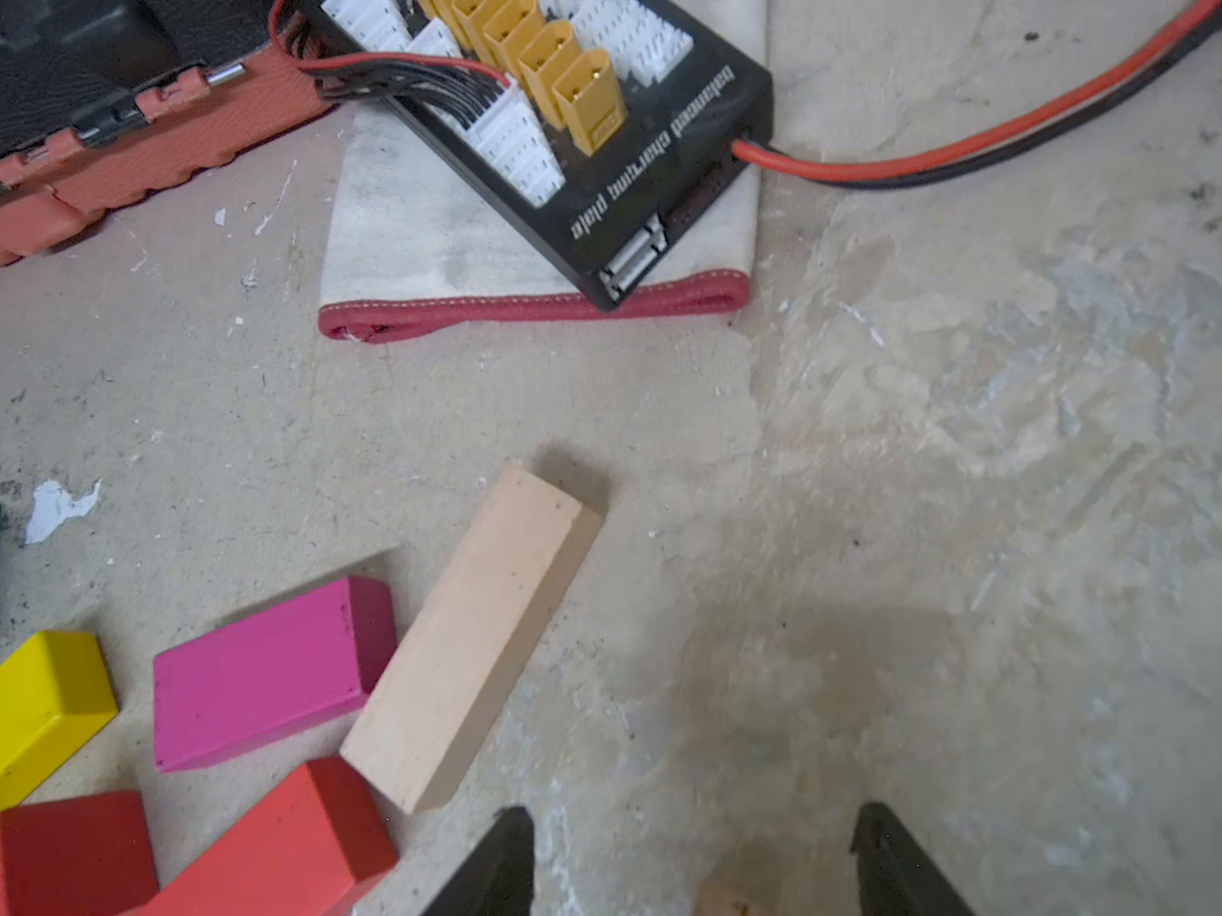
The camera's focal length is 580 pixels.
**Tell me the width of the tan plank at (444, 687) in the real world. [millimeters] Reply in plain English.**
The tan plank at (444, 687) measures 28 mm across.

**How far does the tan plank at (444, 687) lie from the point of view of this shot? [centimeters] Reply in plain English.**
In this image, the depth of the tan plank at (444, 687) is roughly 13.6 cm.

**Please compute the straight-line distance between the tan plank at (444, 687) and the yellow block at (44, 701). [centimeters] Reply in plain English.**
From the tan plank at (444, 687) to the yellow block at (44, 701) it is 12.4 cm.

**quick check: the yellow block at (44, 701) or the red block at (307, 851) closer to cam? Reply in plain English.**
Between the yellow block at (44, 701) and the red block at (307, 851), the one that comes first in depth is the red block.

